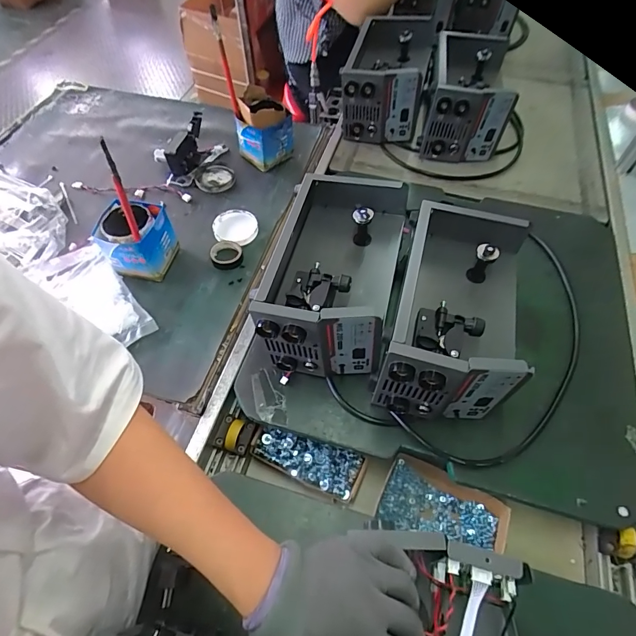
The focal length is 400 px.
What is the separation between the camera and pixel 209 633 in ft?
1.397

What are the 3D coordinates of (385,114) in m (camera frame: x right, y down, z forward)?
(0.151, -0.455, 0.893)

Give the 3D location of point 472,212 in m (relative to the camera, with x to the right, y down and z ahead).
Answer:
(0.232, -0.158, 0.601)

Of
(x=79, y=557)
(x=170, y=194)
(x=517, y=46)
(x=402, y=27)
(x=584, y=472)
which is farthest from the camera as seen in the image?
(x=517, y=46)

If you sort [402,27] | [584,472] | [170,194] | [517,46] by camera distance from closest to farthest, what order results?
[584,472], [170,194], [402,27], [517,46]

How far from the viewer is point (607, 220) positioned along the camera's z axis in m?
0.838

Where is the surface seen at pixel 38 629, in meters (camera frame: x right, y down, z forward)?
(-0.205, 0.228, 0.293)

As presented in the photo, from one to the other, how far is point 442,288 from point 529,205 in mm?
376

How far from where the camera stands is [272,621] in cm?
30.1

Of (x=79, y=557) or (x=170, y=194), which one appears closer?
(x=79, y=557)

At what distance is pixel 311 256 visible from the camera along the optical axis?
70.1cm

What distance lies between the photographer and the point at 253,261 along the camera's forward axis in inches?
29.95

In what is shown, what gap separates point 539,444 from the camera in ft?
1.867

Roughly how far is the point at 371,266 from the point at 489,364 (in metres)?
0.265

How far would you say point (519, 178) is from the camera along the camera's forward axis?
92.1 cm

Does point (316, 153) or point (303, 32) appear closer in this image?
point (316, 153)

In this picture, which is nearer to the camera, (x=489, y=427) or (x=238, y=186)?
(x=489, y=427)

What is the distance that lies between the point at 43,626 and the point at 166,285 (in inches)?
20.79

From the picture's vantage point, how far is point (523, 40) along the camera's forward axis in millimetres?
1334

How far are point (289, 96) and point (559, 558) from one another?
4.629ft

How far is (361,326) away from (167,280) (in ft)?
1.365

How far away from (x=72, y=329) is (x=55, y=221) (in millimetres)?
592

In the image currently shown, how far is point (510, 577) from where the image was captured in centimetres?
35.9
